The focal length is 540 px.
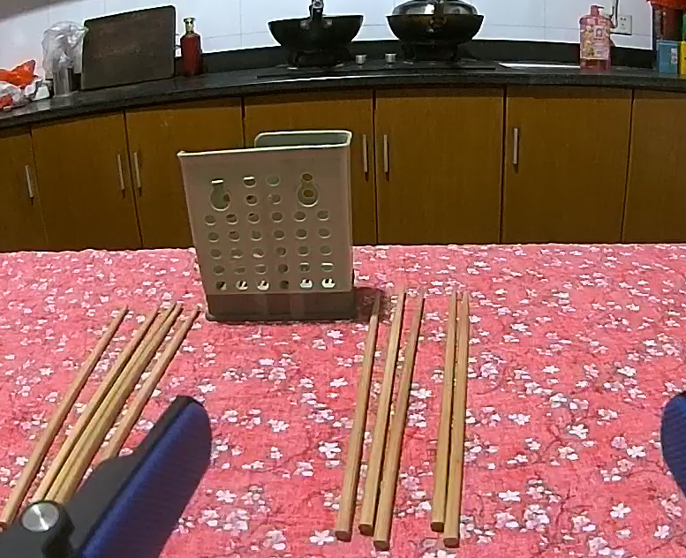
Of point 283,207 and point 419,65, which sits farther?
point 419,65

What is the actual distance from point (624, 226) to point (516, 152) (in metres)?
0.463

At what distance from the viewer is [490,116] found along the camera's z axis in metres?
1.480

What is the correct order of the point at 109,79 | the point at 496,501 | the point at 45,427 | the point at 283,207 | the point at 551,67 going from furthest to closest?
the point at 109,79
the point at 551,67
the point at 283,207
the point at 45,427
the point at 496,501

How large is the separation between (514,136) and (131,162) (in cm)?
116.8

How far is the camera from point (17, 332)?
0.445m

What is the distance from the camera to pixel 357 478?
10.88 inches

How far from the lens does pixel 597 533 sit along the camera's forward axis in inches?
8.73

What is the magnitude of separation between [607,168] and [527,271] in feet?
4.065

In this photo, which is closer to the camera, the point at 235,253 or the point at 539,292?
the point at 235,253

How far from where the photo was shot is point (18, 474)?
28.0 cm

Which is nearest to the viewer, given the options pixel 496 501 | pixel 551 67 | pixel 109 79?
pixel 496 501

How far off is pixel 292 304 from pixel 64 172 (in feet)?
4.864

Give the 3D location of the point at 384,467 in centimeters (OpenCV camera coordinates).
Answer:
(2.0, 10.3, 28.4)

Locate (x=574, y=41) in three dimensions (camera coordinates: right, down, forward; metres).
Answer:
(0.894, -0.948, 1.869)

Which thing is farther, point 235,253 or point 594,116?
point 594,116

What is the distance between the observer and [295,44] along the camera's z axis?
5.346ft

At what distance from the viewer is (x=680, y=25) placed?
168.7cm

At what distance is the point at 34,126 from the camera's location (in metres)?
1.532

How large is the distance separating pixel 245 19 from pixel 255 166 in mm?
1792

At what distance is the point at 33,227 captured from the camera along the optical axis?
1.668m

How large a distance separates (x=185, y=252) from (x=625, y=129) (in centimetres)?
142.3

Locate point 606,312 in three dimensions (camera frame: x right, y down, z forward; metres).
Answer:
(0.224, 0.031, 0.425)
